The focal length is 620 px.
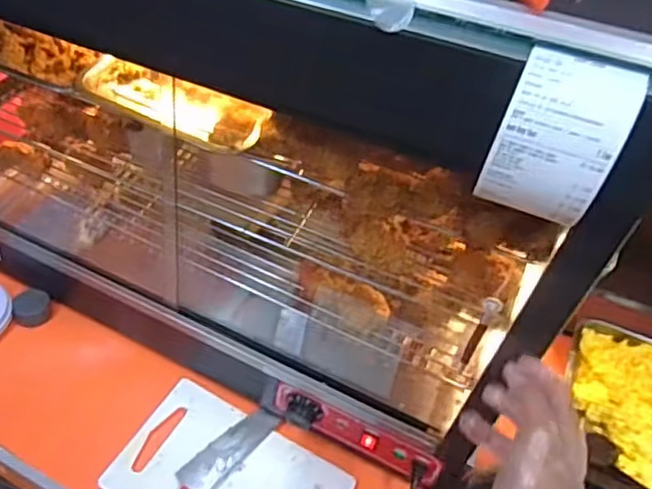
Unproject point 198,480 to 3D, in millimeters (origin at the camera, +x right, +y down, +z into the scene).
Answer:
(-182, 328, 865)

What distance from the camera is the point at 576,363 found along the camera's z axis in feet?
3.61

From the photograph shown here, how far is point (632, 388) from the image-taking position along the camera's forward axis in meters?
1.06

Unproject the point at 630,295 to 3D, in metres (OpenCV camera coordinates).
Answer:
(0.529, 0.089, 1.238)

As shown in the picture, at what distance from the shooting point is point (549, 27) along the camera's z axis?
50.6 cm

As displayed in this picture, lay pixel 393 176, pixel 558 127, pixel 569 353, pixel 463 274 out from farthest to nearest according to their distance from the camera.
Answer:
pixel 569 353
pixel 463 274
pixel 393 176
pixel 558 127

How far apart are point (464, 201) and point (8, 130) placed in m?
0.75

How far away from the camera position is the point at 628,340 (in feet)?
3.77

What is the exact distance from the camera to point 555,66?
492 mm

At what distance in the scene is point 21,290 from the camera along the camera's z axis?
100.8cm

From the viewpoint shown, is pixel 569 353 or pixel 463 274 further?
pixel 569 353

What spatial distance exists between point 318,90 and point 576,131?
49.9 centimetres

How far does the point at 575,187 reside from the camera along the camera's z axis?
507 millimetres

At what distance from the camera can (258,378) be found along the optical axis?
38.21 inches

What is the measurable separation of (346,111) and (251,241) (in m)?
0.25

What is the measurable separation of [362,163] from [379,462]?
0.44 metres

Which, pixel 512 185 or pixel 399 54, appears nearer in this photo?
pixel 512 185

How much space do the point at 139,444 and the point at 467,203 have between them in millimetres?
572

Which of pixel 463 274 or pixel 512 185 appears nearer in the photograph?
pixel 512 185

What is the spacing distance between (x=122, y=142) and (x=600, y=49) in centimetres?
61.0

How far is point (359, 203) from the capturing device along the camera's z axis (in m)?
0.68

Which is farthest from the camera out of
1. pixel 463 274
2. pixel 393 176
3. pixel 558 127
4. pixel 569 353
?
pixel 569 353

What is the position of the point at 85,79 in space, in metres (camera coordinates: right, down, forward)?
(-0.311, -0.213, 0.758)
